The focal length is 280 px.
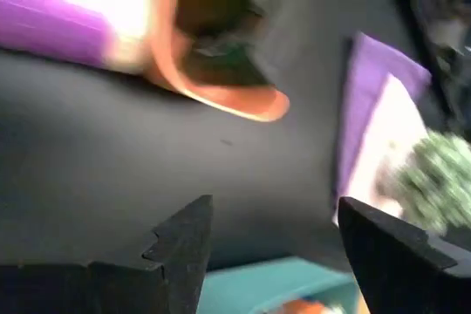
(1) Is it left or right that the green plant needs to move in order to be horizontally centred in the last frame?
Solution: Left.
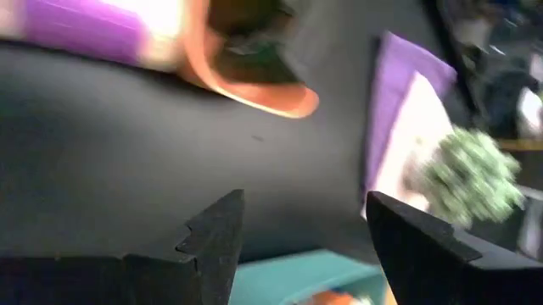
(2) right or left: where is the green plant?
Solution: Right.
